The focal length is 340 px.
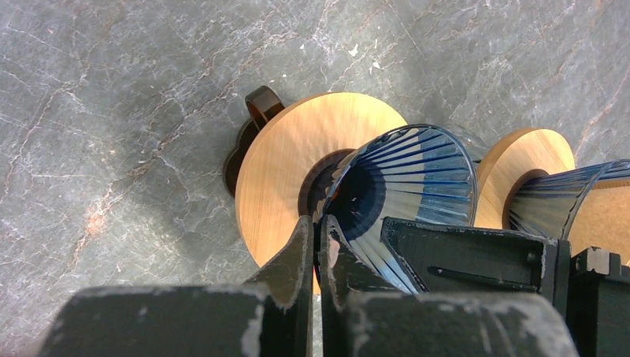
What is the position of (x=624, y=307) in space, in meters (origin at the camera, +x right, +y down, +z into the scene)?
(0.111, 0.046, 0.118)

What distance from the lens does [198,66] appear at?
9.24 inches

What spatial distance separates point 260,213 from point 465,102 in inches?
10.59

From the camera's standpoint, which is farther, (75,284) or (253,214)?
(75,284)

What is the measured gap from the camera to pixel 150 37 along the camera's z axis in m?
0.219

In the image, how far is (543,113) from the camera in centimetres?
40.8

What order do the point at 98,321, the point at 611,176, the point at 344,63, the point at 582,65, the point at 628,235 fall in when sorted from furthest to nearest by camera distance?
the point at 582,65
the point at 344,63
the point at 611,176
the point at 628,235
the point at 98,321

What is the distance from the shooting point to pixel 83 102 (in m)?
0.212

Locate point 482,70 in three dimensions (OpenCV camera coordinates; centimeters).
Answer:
(17.4, -11.2, 34.8)

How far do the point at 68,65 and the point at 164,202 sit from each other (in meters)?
0.102

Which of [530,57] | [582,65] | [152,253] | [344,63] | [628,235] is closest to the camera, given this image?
[628,235]

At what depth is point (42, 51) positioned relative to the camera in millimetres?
198

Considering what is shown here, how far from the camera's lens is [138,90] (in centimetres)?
22.3

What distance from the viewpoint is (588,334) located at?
0.121m

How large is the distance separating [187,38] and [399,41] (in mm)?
176

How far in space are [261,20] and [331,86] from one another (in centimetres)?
7.4

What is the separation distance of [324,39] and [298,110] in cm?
12.4

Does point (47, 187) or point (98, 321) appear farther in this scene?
point (47, 187)

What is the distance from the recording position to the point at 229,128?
254 millimetres

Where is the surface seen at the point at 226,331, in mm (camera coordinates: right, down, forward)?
(-8, 14, 31)

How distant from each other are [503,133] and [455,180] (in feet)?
0.847

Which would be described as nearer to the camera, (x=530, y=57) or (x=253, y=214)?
(x=253, y=214)

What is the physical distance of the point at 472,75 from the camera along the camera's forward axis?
344 millimetres
